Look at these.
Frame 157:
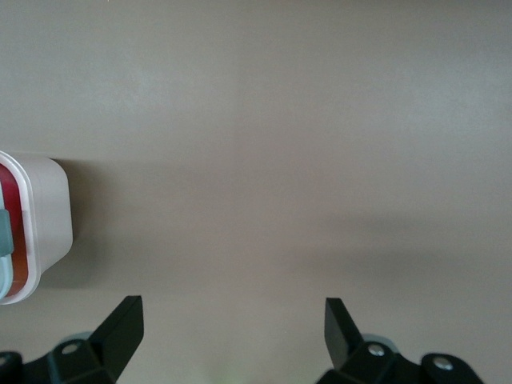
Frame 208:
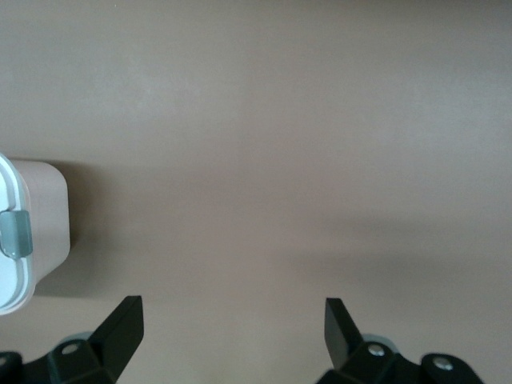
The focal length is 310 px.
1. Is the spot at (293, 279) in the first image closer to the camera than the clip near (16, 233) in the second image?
No.
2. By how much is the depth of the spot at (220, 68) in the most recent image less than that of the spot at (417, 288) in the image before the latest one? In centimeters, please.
8.5
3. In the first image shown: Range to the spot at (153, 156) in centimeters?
56.5
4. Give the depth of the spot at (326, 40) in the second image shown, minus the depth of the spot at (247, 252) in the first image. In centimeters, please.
-8.4
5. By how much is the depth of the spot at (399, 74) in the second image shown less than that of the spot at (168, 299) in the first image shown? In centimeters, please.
9.5
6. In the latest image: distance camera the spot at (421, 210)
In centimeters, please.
56.0
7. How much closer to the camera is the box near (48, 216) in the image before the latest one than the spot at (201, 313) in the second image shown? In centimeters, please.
11.2
